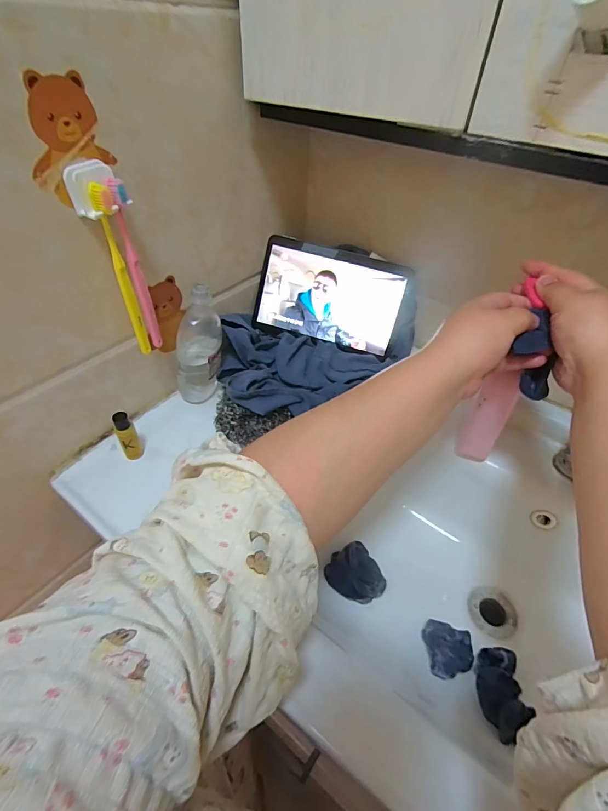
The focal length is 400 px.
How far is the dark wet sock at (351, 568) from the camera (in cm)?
52.2
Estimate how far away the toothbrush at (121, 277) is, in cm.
41.3
